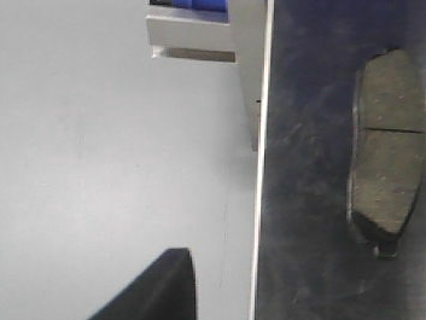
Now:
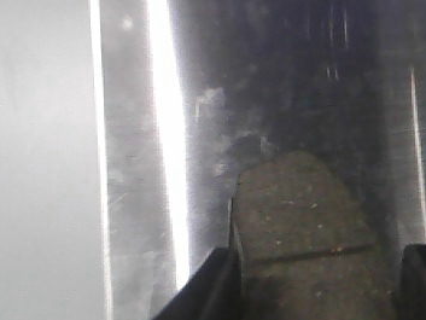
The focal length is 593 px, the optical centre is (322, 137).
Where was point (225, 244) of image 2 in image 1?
[345, 105]
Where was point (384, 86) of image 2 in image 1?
out of view
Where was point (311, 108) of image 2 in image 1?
[410, 31]
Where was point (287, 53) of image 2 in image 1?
out of view
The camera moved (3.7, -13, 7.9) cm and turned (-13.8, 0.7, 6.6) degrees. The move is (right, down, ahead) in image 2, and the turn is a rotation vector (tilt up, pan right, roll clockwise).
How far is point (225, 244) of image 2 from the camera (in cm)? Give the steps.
Same point in image 1: (345, 105)
Lens distortion: small
Corrected for the turn = (345, 105) rotated by (13.8, -0.7, -6.6) degrees = (326, -45)
Shift in y = -45 − 244 = -289 px
Pixels from centre = -45 − 137 = -182 px
Depth = (focal length × move down − pixels from centre × move ahead) ÷ shift = (593 × (-13) − (-182) × 7.9) ÷ (-289) = (-7709 − (-1437.8)) ÷ (-289) = -6271.2 ÷ (-289) = 21.7 cm
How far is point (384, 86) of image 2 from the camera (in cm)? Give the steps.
Same point in image 1: out of view, so can't triangulate
Estimated depth ≈ 23.0 cm
